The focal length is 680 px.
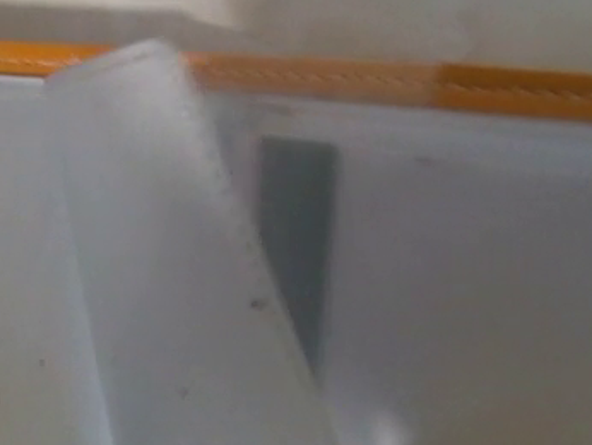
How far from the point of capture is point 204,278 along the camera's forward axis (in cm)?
10.0

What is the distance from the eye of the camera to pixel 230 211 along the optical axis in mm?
99

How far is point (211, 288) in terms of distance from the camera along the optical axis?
0.10 metres

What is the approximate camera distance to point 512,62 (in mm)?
95

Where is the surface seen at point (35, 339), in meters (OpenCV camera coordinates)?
(-0.043, 0.019, 0.106)

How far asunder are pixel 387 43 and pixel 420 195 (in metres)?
0.02

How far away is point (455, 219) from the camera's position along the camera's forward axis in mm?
101

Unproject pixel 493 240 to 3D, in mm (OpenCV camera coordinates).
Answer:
(28, 3, 99)

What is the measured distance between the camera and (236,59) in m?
0.11

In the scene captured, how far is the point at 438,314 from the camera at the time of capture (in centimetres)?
10.3

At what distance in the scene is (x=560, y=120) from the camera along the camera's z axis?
0.09m

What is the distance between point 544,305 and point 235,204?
0.05 meters

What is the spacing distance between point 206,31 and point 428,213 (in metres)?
0.04

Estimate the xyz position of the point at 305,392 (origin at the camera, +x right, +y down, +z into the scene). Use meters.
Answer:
(0.001, 0.025, 0.097)

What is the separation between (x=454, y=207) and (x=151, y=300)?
0.154ft

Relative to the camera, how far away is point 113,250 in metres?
0.10

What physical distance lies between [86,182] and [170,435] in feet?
0.14

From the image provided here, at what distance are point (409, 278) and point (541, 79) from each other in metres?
0.03
